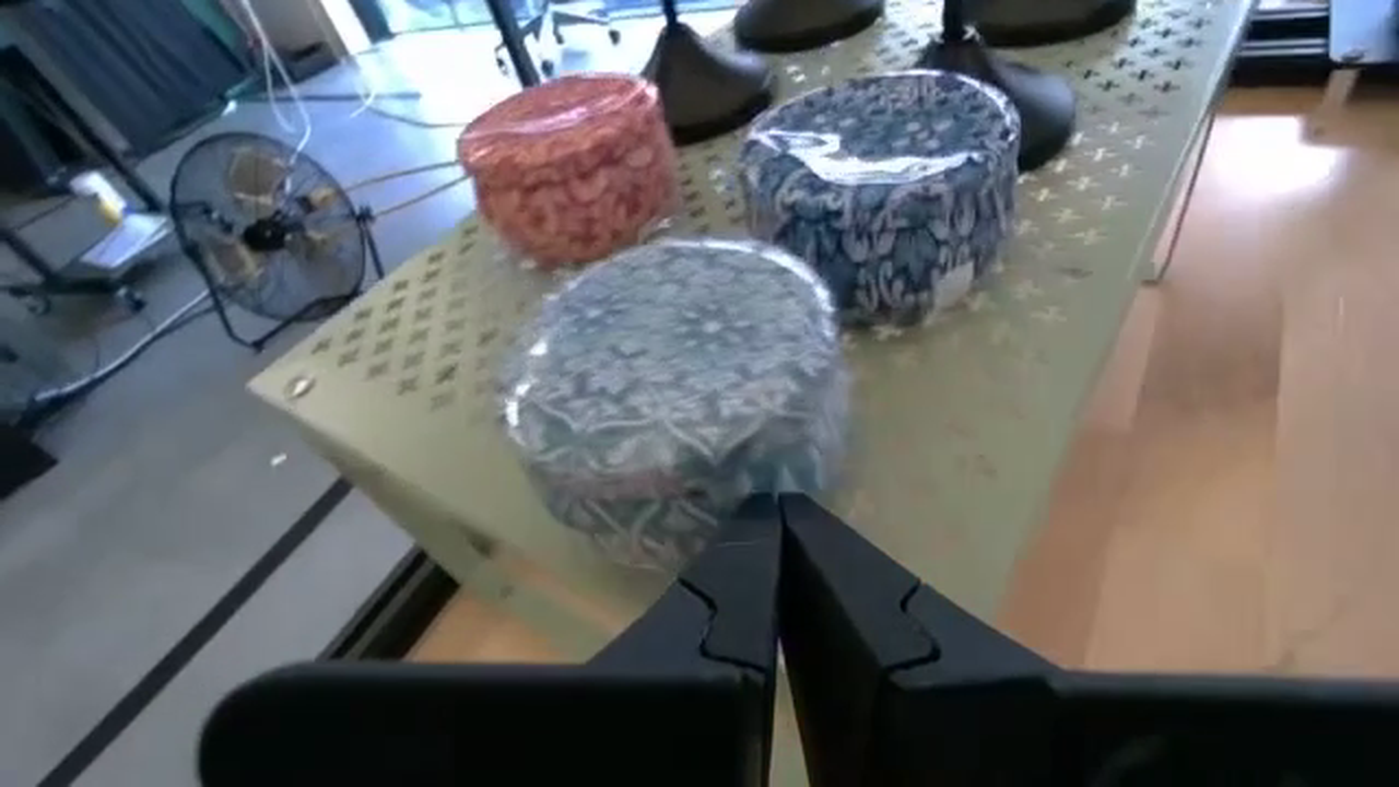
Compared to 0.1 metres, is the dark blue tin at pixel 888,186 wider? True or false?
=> false
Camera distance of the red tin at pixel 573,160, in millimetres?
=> 189 millimetres
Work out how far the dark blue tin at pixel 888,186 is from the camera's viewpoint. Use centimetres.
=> 14 centimetres
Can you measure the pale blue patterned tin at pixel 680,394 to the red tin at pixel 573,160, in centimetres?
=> 11 centimetres
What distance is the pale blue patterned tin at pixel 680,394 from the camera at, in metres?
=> 0.11 metres
